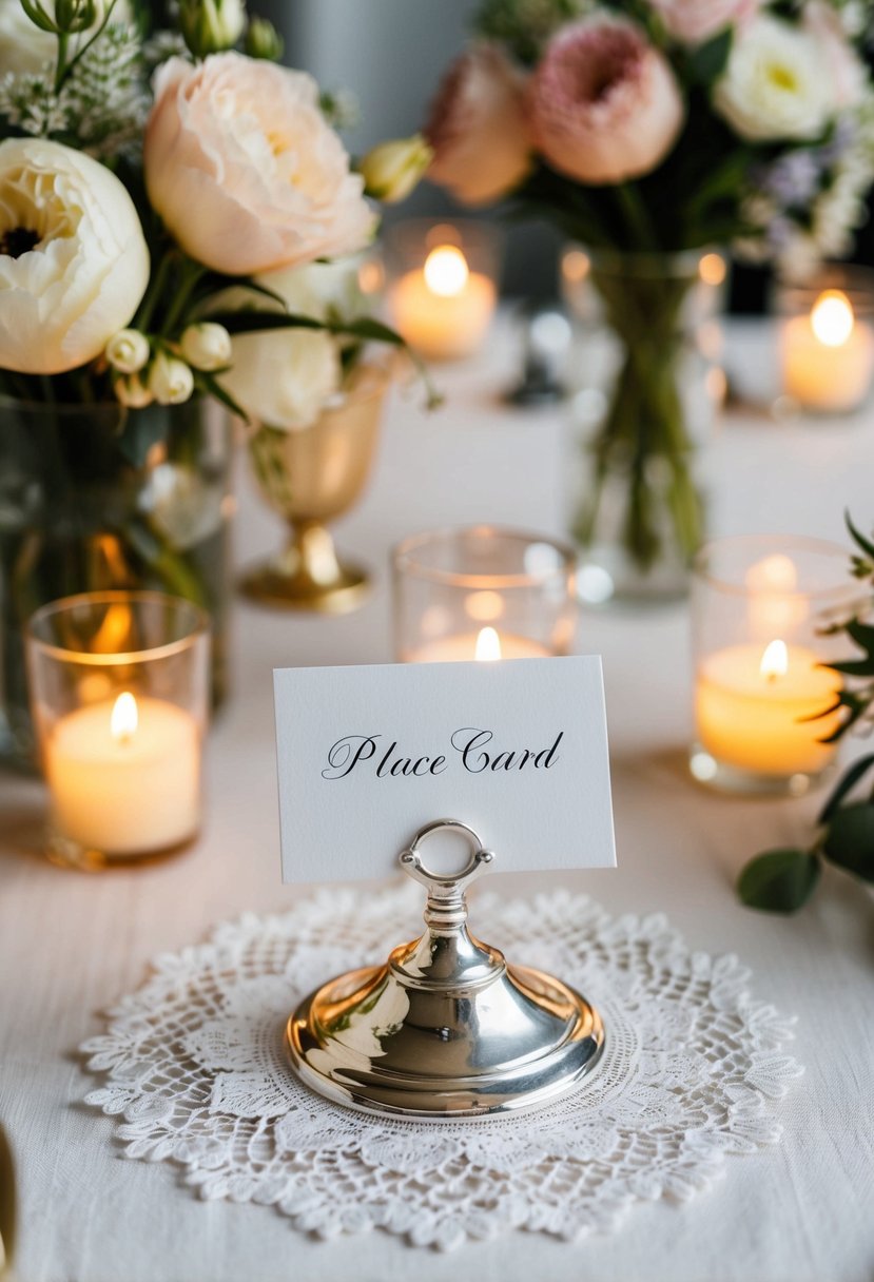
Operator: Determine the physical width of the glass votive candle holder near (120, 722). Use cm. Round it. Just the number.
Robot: 5
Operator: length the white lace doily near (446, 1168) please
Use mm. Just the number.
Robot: 184
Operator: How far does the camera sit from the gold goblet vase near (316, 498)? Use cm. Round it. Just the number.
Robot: 89
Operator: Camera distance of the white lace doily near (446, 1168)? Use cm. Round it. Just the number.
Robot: 58
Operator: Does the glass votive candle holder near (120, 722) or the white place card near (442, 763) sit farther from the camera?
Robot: glass votive candle holder
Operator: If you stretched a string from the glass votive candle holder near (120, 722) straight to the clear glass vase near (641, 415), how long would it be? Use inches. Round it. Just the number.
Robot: 11
